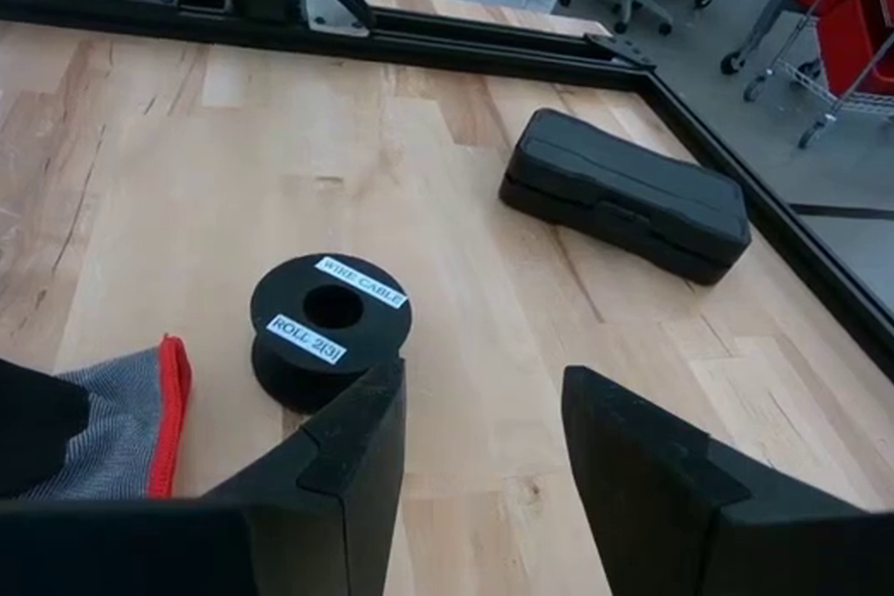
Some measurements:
[request] The labelled spool is staying where it is; to get the black case near [624, 196] there, must it go farther from the camera or closer to it?
[reply] closer
[request] Given that the black case near [624, 196] won't move, must the labelled spool go left or right to reach it?
[reply] right
[request] Picture-wise, is the labelled spool up or down from the black case near [624, 196]?
[reply] down
